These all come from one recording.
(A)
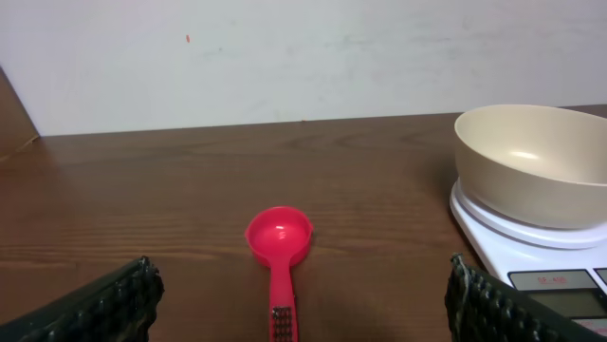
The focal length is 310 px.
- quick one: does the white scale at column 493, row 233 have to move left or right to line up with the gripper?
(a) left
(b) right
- a
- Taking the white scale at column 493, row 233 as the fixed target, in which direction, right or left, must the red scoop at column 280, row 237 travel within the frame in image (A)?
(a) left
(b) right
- b
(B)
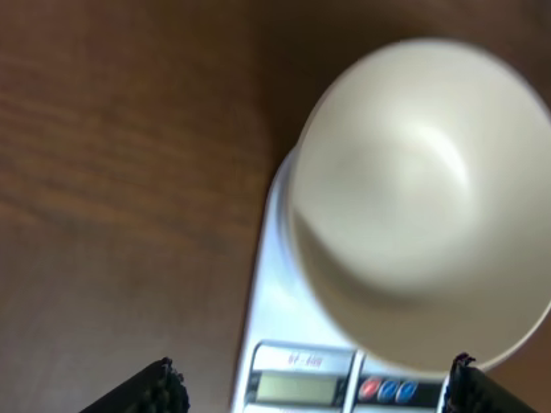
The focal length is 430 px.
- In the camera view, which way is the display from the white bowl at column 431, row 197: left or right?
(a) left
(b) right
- a
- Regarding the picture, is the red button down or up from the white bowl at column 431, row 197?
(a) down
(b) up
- a
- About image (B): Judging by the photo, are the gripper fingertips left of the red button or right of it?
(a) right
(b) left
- b
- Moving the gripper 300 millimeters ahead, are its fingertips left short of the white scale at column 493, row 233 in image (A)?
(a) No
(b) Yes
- a
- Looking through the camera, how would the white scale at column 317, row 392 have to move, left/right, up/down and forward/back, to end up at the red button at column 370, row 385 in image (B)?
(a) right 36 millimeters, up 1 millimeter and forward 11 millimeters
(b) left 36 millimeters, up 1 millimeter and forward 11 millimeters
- a
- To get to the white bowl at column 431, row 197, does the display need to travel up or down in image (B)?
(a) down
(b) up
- b
